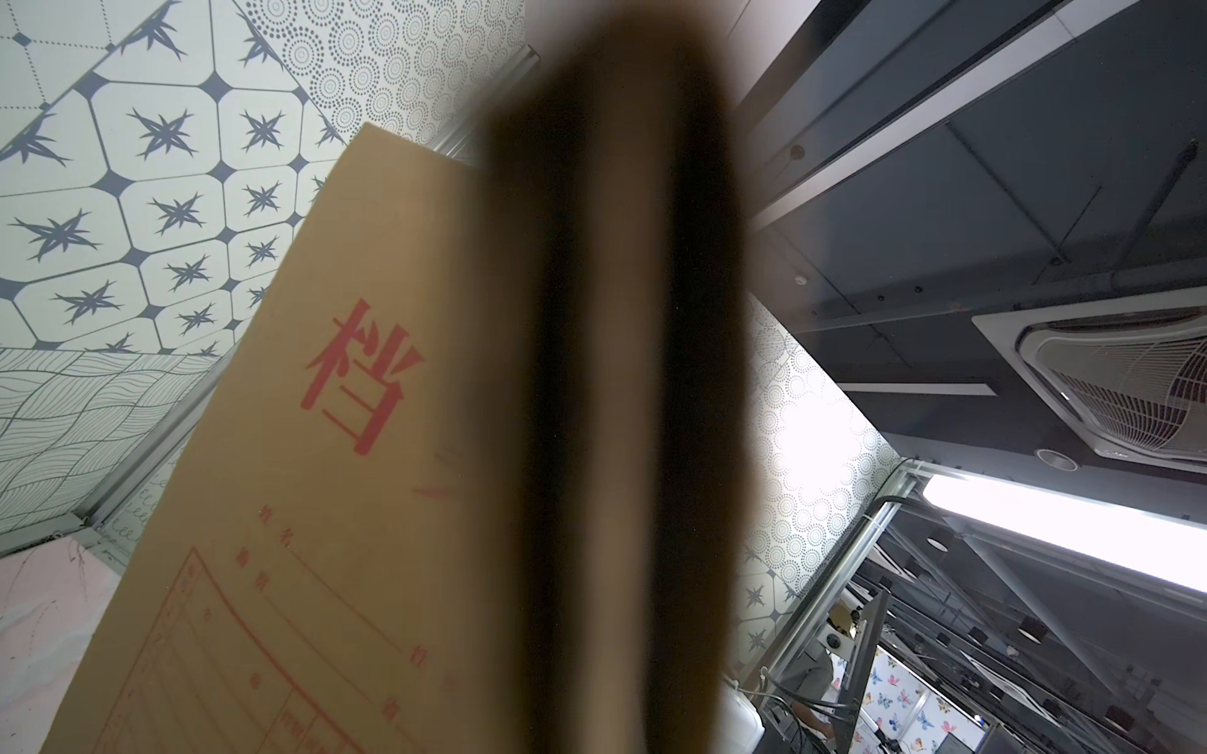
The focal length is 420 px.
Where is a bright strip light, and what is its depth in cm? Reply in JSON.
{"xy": [991, 501], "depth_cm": 66.6}
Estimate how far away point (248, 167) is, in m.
0.448
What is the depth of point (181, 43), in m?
0.323
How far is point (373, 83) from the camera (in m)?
0.510
